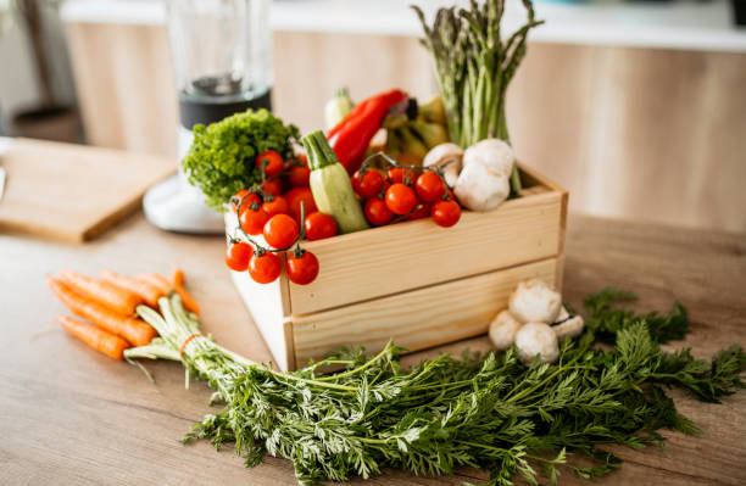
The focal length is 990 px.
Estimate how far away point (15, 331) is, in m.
0.974
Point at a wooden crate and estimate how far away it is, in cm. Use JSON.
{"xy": [411, 278], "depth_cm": 91.1}
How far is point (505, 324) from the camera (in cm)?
91.7
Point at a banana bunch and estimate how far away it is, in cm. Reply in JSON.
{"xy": [416, 132], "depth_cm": 102.2}
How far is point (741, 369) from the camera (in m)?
0.894
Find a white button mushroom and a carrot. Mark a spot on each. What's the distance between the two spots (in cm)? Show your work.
White button mushroom: at (482, 188), depth ≈ 88.9 cm
Carrot: at (103, 314), depth ≈ 96.1 cm
Offset across the image ≈ 38.0 cm
Depth offset = 96.1 − 88.9 = 7.2 cm
Total distance = √(offset across the image² + depth offset²) = √(38.0² + 7.2²) = 38.7 cm
